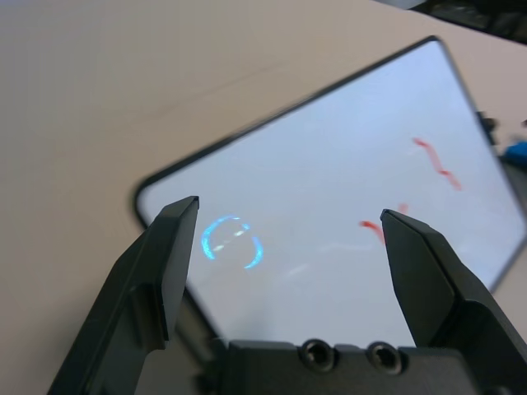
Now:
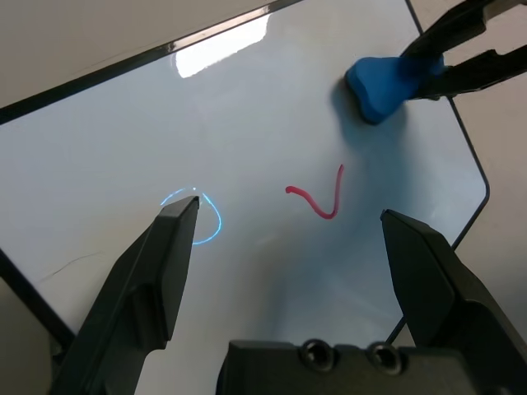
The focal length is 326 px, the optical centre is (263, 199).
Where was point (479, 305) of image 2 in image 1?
on the gripper
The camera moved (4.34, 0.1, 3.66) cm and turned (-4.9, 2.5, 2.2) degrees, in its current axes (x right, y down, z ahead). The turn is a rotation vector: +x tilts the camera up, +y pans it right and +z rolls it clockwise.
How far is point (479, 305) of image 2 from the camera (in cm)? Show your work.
In image 1: it moves with the camera, so can't triangulate
Depth ≈ 7.5 cm
